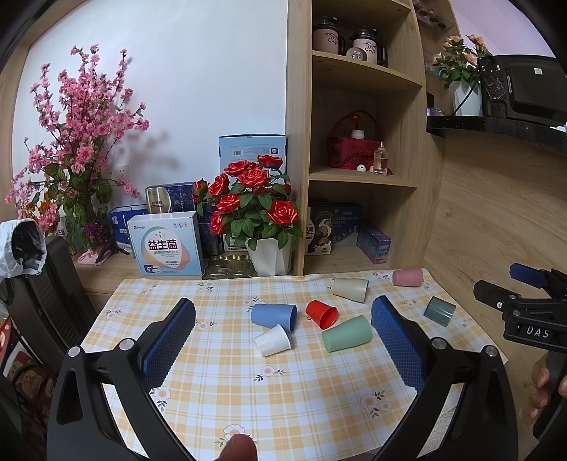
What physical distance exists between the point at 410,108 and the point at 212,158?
83.2 centimetres

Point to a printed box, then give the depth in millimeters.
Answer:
[167, 245], 706 millimeters

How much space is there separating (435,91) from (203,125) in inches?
47.44

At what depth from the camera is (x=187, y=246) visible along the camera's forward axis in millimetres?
721

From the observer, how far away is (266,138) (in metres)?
0.793

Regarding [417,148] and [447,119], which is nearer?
[447,119]

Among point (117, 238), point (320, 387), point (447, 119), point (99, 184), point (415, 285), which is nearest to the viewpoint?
point (320, 387)

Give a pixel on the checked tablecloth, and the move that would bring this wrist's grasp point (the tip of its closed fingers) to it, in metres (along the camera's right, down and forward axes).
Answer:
[284, 390], offset (0.004, 0.274, 0.226)

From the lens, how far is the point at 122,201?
88.3 centimetres

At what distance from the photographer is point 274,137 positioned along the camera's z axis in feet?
2.605

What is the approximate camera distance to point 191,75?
2.313 ft

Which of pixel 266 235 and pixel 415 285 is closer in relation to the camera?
pixel 266 235

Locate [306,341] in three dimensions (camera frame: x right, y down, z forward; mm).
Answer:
(60, 254, 481)

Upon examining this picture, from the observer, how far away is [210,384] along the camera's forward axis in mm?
355

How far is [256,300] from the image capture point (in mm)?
621

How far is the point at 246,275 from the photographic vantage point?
785 mm

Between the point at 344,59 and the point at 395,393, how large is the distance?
84.3cm

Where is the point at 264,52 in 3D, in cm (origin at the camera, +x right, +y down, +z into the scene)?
(-7.5, -79.9, 70.3)

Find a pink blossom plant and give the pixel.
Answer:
(78, 142)

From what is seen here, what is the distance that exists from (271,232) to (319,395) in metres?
0.422
